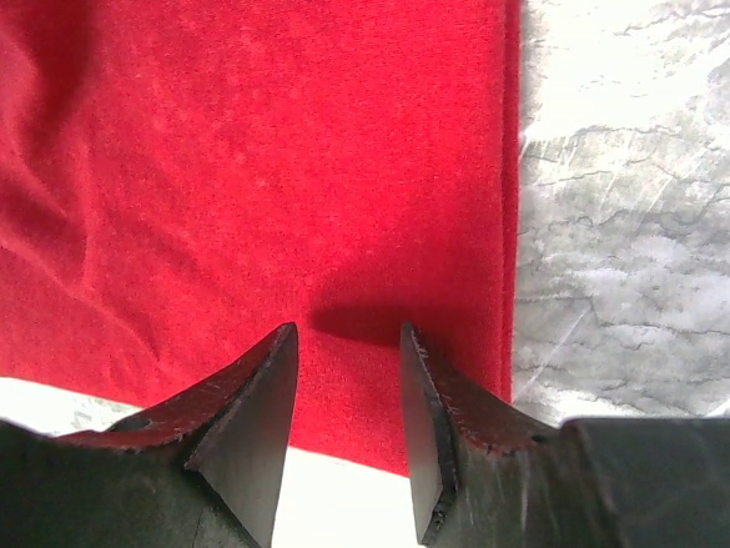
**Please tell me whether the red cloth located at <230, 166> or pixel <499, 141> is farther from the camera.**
It would be the red cloth located at <230, 166>.

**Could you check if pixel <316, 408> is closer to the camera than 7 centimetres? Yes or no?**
No.

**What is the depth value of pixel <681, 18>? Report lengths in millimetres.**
Its depth is about 98 millimetres.

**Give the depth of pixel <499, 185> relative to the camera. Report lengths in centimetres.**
Depth: 12.2 centimetres.

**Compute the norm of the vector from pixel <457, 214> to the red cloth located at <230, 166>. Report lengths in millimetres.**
Around 69 millimetres, point to point.

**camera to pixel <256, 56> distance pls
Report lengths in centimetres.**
Roughly 12.9 centimetres.

